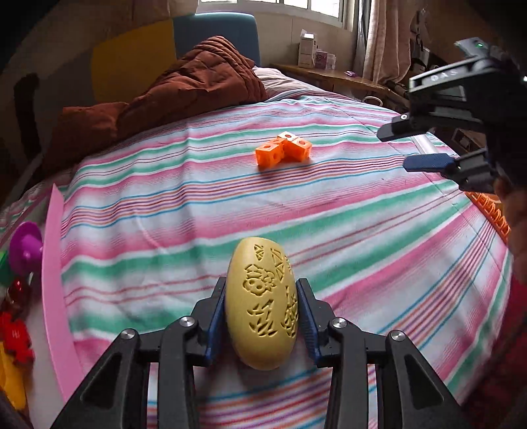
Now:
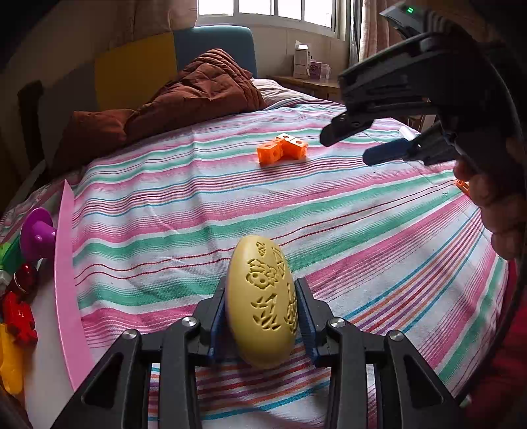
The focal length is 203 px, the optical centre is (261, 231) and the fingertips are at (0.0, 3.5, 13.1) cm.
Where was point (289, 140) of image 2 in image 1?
[291, 139]
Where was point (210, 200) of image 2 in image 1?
[201, 212]
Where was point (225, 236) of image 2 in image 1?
[216, 258]
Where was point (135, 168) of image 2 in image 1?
[125, 169]
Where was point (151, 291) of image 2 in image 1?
[138, 319]
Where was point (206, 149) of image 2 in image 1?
[200, 147]
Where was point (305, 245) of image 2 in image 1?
[303, 272]
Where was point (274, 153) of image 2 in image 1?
[274, 155]
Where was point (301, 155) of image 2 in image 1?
[304, 157]
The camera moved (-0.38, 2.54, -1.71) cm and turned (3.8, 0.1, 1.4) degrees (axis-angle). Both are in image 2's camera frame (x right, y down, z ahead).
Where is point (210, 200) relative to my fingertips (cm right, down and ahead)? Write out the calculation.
In image 1: (201, 212)
Lens distortion: small
Corrected for the turn = (201, 212) rotated by (-3.8, -0.1, -1.4) degrees = (201, 227)
Parallax in y = 227 − 200 = 27 px
Pixels from centre = 227 − 231 = -4 px
Depth = (focal length × move down − pixels from centre × move ahead) / parallax = (203 × 2.54 − (-4) × (-1.71)) / 27 = (515.62 − 6.84) / 27 = 508.78 / 27 = 18.8 cm
Right of the camera ≈ -4.9 cm
Down from the camera ≈ -3.0 cm
Offset = (right, down, depth) − fingertips = (-4.9, -3.0, 18.8) − (0.0, 3.5, 13.1) = (-4.9, -6.5, 5.7) cm
Would the fingertips close on that exact spot? no
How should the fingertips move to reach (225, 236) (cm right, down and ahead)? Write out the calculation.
In image 1: (216, 258)
Lens distortion: small
Corrected for the turn = (216, 258) rotated by (-3.8, -0.1, -1.4) degrees = (216, 273)
Parallax in y = 273 − 236 = 37 px
Pixels from centre = 273 − 231 = 42 px
Depth = (focal length × move down − pixels from centre × move ahead) / parallax = (203 × 2.54 − 42 × (-1.71)) / 37 = (515.62 − (-71.82)) / 37 = 587.44 / 37 = 15.9 cm
Right of the camera = (x − centre x) × depth / focal length = (225 − 261) × 15.9 / 203 = -2.8 cm
Down from the camera = (y − centre y) × depth / focal length = (236 − 231) × 15.9 / 203 = 0.4 cm
Offset = (right, down, depth) − fingertips = (-2.8, 0.4, 15.9) − (0.0, 3.5, 13.1) = (-2.8, -3.1, 2.8) cm
Would the fingertips close on that exact spot? no
